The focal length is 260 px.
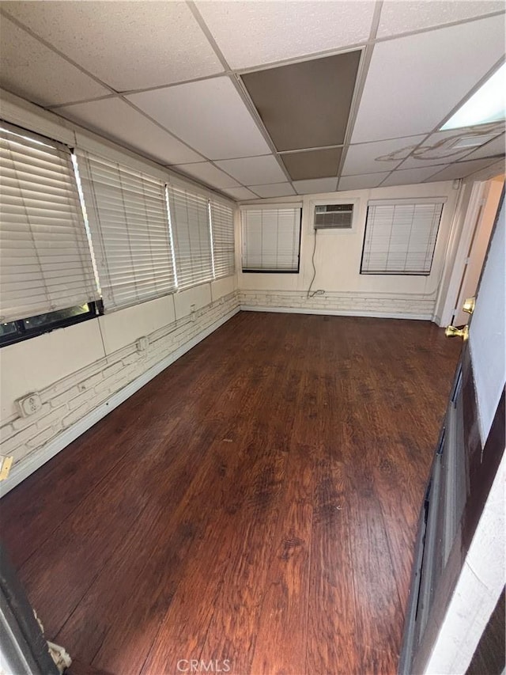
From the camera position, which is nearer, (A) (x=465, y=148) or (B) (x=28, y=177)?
(B) (x=28, y=177)

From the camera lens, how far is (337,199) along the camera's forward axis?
4715 mm

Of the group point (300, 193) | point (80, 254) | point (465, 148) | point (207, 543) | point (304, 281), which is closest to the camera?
point (207, 543)

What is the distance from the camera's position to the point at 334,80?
57.8 inches

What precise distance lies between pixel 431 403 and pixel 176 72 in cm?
307

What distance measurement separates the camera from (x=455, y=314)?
4.37 metres

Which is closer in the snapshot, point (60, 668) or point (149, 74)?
point (60, 668)

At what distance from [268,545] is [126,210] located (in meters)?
2.80

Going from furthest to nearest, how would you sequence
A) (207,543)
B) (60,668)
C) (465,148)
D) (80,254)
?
(465,148), (80,254), (207,543), (60,668)

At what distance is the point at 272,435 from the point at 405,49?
7.79ft

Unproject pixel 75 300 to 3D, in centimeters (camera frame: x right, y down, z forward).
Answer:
(-135, -28, 198)

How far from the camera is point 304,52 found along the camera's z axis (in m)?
1.25

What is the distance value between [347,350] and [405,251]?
2.51m

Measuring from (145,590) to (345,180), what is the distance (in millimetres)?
4646

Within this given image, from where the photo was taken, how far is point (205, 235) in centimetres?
402

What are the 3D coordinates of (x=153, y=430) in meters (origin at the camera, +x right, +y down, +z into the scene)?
(-0.83, 0.77, 2.17)

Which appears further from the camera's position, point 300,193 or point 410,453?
point 300,193

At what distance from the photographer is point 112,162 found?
2262mm

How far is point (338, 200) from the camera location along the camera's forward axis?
4723 mm

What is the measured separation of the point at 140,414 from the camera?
237cm

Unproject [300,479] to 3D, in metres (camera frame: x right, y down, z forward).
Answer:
(0.30, 0.91, 1.68)

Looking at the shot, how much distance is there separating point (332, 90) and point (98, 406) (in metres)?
2.86

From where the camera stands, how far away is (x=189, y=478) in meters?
1.70
